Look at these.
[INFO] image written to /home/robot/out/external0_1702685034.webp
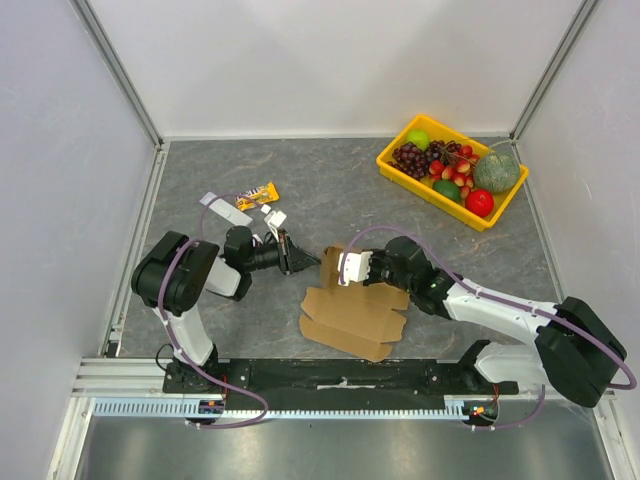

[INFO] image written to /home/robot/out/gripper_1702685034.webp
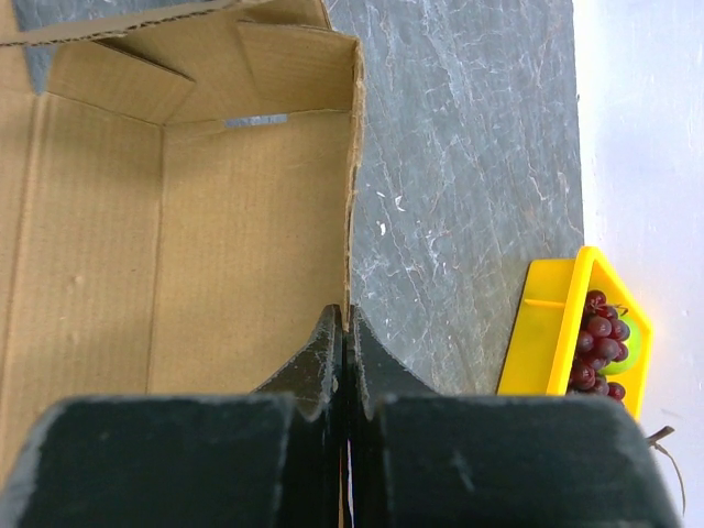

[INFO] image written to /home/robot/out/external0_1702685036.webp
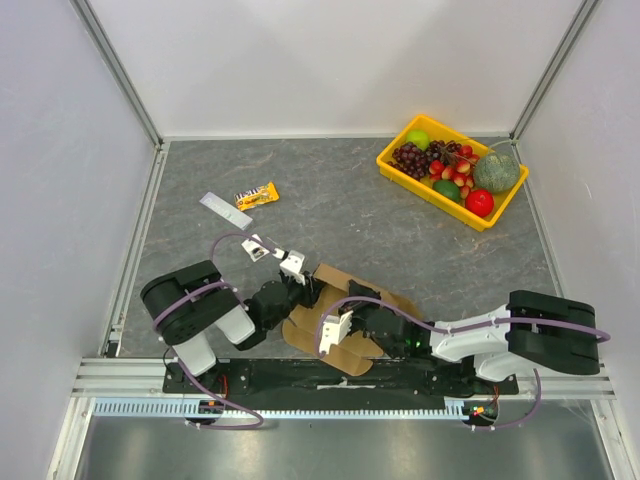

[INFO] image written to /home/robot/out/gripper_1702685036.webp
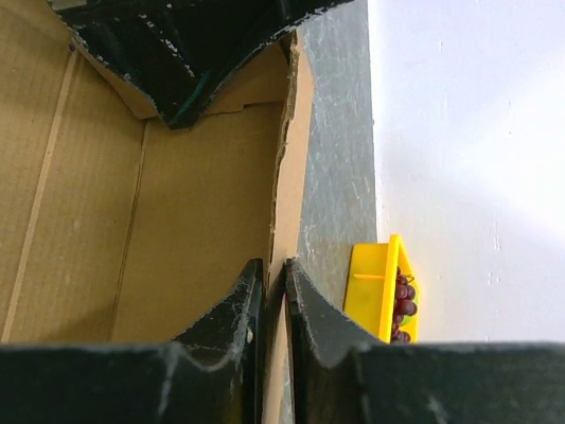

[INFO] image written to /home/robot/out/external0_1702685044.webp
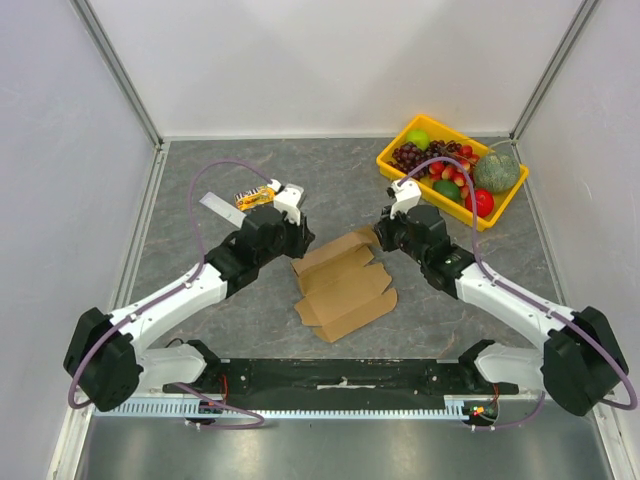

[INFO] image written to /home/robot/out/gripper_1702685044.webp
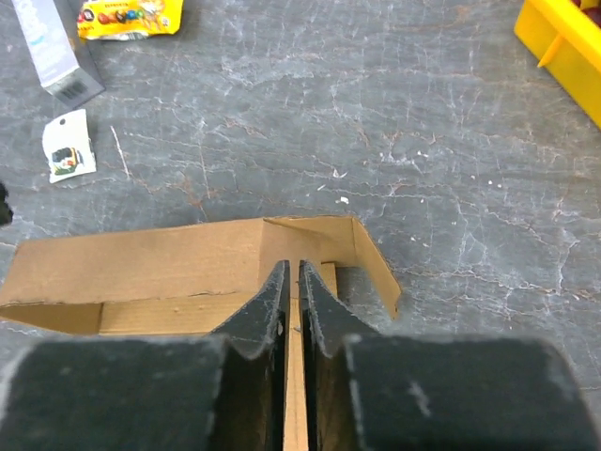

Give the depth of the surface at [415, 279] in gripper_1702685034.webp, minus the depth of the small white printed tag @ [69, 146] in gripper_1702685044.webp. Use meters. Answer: -0.049 meters
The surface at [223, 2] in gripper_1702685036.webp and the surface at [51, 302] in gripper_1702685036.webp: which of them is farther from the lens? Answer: The surface at [51, 302] in gripper_1702685036.webp
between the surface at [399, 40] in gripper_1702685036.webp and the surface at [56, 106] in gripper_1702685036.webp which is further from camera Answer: The surface at [399, 40] in gripper_1702685036.webp
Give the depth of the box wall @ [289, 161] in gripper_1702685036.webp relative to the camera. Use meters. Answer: 0.148 meters
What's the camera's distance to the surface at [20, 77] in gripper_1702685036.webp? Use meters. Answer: 0.152 meters
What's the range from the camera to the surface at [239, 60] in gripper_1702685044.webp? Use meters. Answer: 0.371 meters
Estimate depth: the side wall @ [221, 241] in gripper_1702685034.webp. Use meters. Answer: 0.193 meters
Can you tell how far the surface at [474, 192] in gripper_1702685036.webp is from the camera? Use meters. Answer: 0.653 meters
